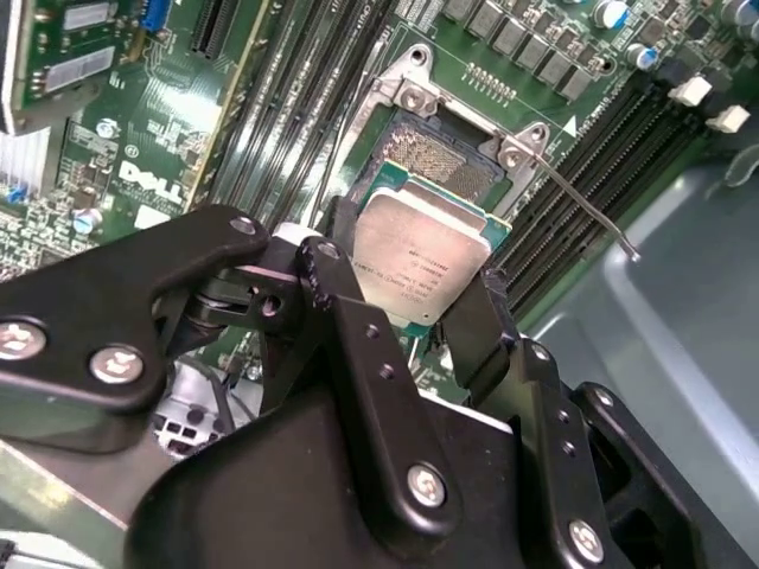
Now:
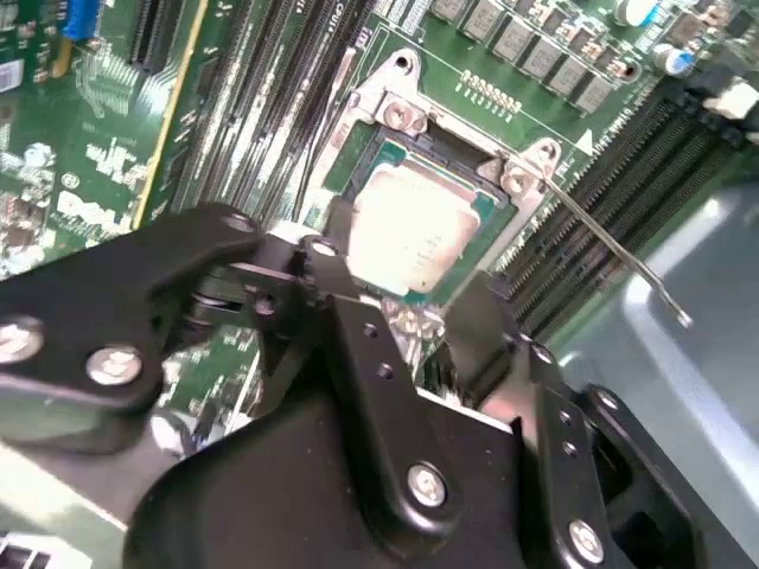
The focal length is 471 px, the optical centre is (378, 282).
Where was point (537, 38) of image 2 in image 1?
[530, 36]
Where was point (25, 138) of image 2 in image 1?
[97, 113]
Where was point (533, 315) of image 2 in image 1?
[523, 280]
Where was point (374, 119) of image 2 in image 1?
[392, 102]
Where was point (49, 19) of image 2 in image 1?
[135, 14]
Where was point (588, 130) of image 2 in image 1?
[573, 116]
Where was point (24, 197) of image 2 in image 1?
[91, 165]
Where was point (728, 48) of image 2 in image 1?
[689, 47]
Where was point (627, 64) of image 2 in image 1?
[605, 60]
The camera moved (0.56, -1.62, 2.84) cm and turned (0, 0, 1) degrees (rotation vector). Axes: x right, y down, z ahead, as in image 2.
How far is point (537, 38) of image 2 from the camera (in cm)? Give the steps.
Same point in image 1: (530, 36)
Lens distortion: small
Without the rotation = (530, 36) rotated by (0, 0, -1) degrees = (526, 33)
Parallax in x = 526 - 537 = -11 px
Pixels from centre = 526 - 378 = 148 px
Depth = (focal length * move right - pixels from centre * move ahead) / parallax = (471 * 0.56 - 148 * 2.84) / (-11) = (263.76 - 420.32) / (-11) = -156.56 / (-11) = 14.2 cm
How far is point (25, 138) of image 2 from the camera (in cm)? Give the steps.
Same point in image 1: (97, 113)
Lens distortion: small
Without the rotation = (97, 113) rotated by (0, 0, -1) degrees = (94, 118)
Parallax in x = 94 - 25 = 69 px
Pixels from centre = 94 - 378 = -284 px
Depth = (focal length * move right - pixels from centre * move ahead) / parallax = (471 * 0.56 - (-284) * 2.84) / 69 = (263.76 - (-806.56)) / 69 = 1070.32 / 69 = 15.5 cm
